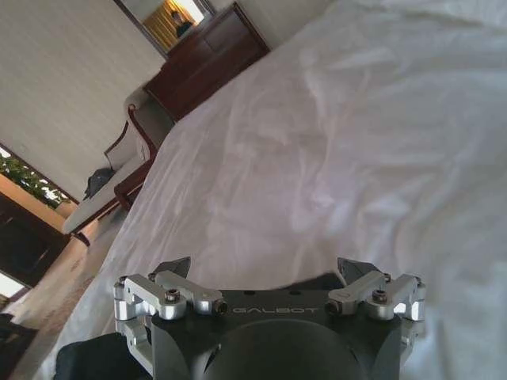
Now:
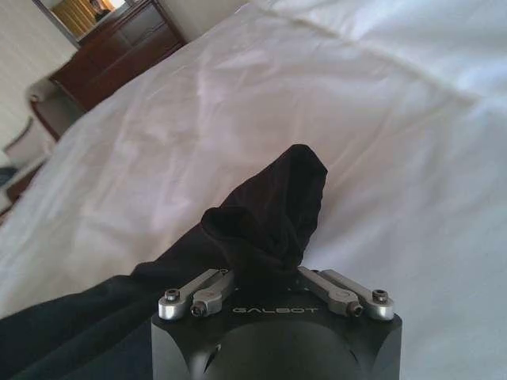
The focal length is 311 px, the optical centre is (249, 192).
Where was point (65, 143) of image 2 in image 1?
[168, 146]
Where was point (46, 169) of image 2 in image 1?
[153, 169]
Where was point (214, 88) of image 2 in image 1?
[332, 89]
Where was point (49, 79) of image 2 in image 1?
[143, 89]
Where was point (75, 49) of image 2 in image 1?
[164, 60]
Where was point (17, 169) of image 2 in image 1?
[115, 170]
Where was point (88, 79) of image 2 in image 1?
[175, 87]
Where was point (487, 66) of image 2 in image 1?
out of view
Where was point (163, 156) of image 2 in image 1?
[288, 156]
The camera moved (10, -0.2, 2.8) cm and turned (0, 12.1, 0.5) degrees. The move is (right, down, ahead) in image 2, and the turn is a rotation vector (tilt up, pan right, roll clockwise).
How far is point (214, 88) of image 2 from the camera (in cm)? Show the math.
In image 1: (332, 89)
Lens distortion: small
Corrected for the turn = (332, 89) rotated by (0, -12.1, -0.5) degrees = (264, 92)
Parallax in x = 264 − 214 = 50 px
Pixels from centre = 264 − 249 = 15 px
Depth = (focal length × move right − pixels from centre × move ahead) / parallax = (311 × 10 − 15 × 2.8) / 50 = (3110 − 42) / 50 = 3068 / 50 = 61.4 cm
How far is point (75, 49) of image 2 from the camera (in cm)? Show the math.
In image 1: (164, 60)
Lens distortion: small
Corrected for the turn = (164, 60) rotated by (0, -12.1, -0.5) degrees = (87, 50)
Parallax in x = 87 − 75 = 12 px
Pixels from centre = 87 − 249 = -162 px
Depth = (focal length × move right − pixels from centre × move ahead) / parallax = (311 × 10 − (-162) × 2.8) / 12 = (3110 − (-453.6)) / 12 = 3563.6 / 12 = 297.0 cm
